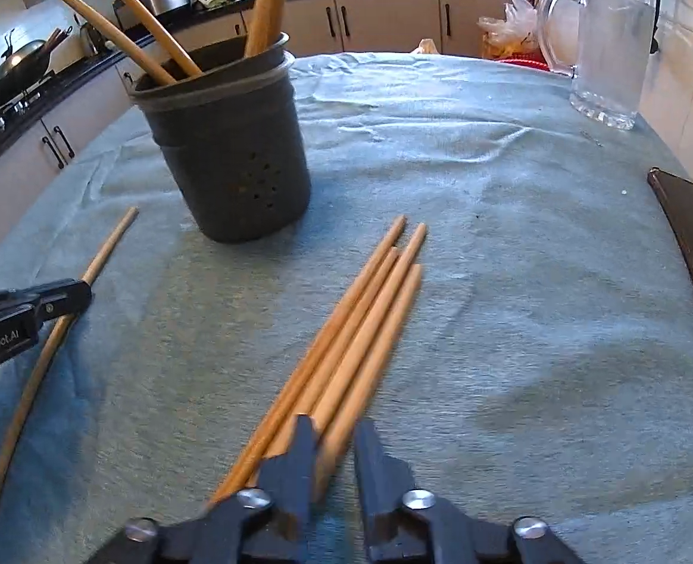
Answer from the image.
Okay, the spot at <181, 261> versus the spot at <211, 102>: which one's closer to the camera?
A. the spot at <211, 102>
B. the spot at <181, 261>
A. the spot at <211, 102>
Which is nearest the camera out of the spot at <225, 527> and the spot at <414, 72>?
A. the spot at <225, 527>
B. the spot at <414, 72>
A. the spot at <225, 527>
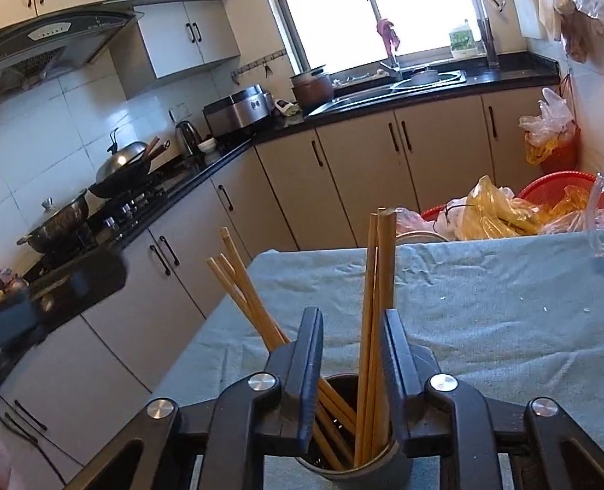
Okay, the spot at <467, 41> versus the spot at <385, 463>: which one's closer to the camera?
A. the spot at <467, 41>
B. the spot at <385, 463>
B. the spot at <385, 463>
Which is nearest the camera out of the spot at <181, 371> and the spot at <456, 128>?
A. the spot at <181, 371>
B. the spot at <456, 128>
A. the spot at <181, 371>
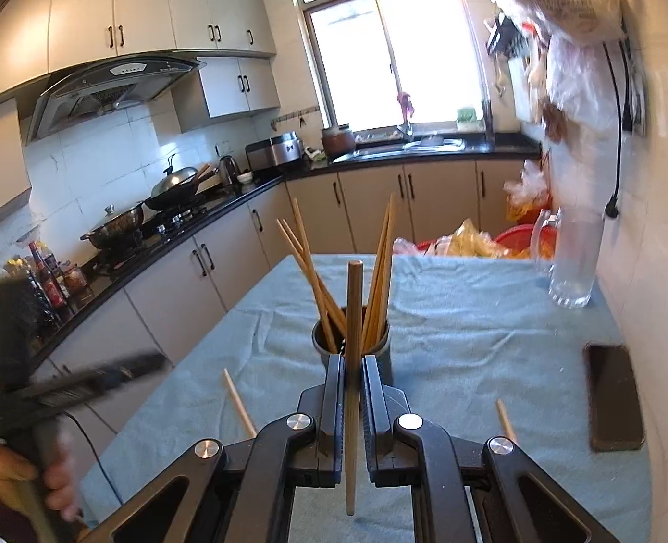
Okay, the spot at <158, 361> versus the spot at <237, 423>: which one's closer to the camera?
A. the spot at <158, 361>
B. the spot at <237, 423>
A. the spot at <158, 361>
Which is nearest the camera out of the spot at <247, 44> and the spot at <389, 453>?
A. the spot at <389, 453>
B. the spot at <247, 44>
A. the spot at <389, 453>
